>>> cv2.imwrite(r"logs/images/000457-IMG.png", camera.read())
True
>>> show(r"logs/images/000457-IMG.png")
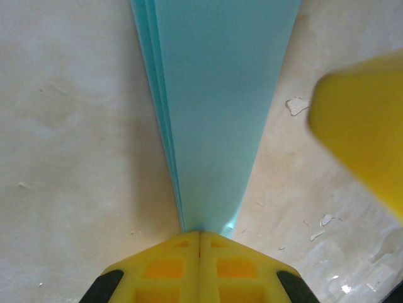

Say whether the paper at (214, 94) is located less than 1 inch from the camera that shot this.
no
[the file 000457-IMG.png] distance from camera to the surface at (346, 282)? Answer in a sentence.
The distance between the lens and the surface at (346, 282) is 6.8 inches.
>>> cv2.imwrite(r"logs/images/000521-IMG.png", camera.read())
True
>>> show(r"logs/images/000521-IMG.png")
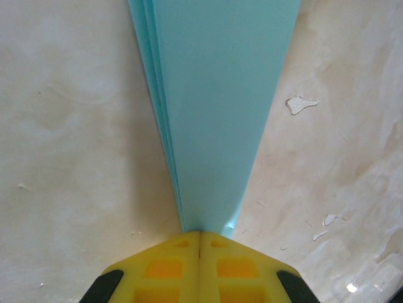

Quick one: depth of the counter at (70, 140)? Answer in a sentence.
In camera coordinates, the counter at (70, 140) has a depth of 2.5 inches.
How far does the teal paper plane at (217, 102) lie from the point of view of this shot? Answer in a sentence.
Looking through the camera, the teal paper plane at (217, 102) is about 3.1 inches away.
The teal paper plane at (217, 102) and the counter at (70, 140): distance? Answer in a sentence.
A straight line from the teal paper plane at (217, 102) to the counter at (70, 140) would be 1.7 inches long.
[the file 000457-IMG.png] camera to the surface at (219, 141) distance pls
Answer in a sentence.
The estimated depth of the surface at (219, 141) from the camera is 3.3 inches.
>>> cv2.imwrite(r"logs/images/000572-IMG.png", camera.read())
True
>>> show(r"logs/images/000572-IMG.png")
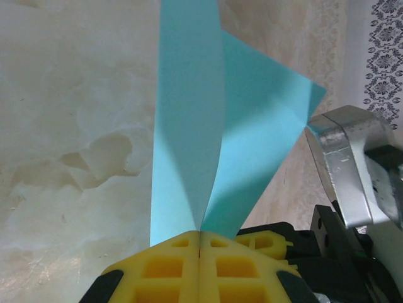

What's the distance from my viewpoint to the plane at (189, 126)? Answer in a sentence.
Looking through the camera, the plane at (189, 126) is about 3.8 inches away.
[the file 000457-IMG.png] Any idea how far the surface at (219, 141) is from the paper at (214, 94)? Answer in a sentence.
In the real scene, the surface at (219, 141) and the paper at (214, 94) are separated by 0.6 inches, point to point.
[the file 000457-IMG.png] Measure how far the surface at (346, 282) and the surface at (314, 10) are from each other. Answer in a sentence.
A straight line from the surface at (346, 282) to the surface at (314, 10) would be 7.0 inches long.
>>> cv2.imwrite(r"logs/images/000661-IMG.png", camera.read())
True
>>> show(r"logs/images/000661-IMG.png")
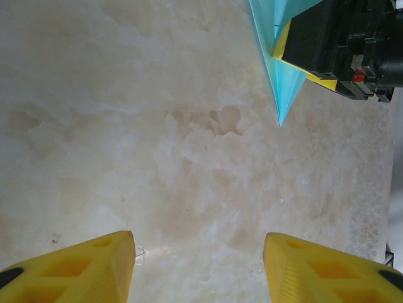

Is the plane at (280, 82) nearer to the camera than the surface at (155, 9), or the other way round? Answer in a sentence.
Between the surface at (155, 9) and the plane at (280, 82), the one that comes first in depth is the surface at (155, 9).
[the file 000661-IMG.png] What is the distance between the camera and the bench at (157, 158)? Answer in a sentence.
The picture puts the bench at (157, 158) at a depth of 7.0 inches.
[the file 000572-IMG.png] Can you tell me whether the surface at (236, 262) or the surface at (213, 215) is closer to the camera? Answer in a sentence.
Comparing how far the surface at (236, 262) and the surface at (213, 215) are from the camera, the nearer is the surface at (236, 262).
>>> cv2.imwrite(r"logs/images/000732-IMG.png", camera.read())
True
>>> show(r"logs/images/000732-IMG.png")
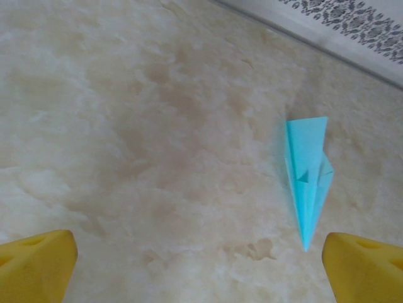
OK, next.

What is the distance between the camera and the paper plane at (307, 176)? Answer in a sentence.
In camera coordinates, the paper plane at (307, 176) has a depth of 14.2 inches.
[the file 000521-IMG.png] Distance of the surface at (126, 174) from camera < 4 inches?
yes
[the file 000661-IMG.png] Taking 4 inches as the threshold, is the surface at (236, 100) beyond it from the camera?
yes
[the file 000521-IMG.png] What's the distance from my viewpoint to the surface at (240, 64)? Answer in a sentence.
The camera is separated from the surface at (240, 64) by 3.0 inches.
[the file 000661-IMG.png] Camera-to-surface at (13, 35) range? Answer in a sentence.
Measured from the camera, the surface at (13, 35) is 4.8 inches away.
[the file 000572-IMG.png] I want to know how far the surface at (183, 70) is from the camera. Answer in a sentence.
Looking through the camera, the surface at (183, 70) is about 3.6 inches away.
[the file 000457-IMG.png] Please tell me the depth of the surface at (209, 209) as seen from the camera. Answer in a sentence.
Along the camera's viewing axis, the surface at (209, 209) is 3.6 inches out.
